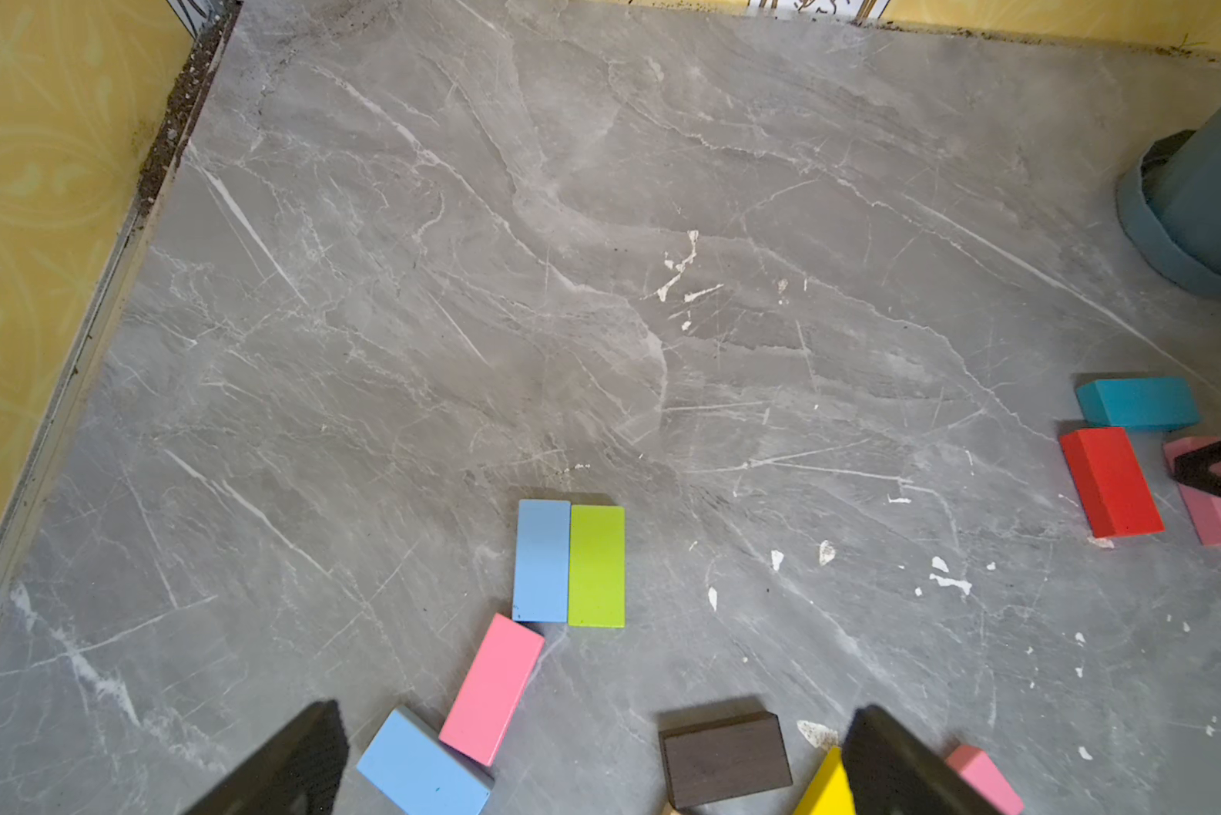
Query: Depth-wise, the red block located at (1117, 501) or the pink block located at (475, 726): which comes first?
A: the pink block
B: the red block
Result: A
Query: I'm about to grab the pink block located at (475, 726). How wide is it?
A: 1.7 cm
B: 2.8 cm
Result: B
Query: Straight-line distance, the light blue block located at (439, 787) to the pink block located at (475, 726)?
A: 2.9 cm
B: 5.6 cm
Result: A
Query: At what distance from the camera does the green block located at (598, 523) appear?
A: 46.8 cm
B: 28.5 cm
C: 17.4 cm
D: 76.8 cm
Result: B
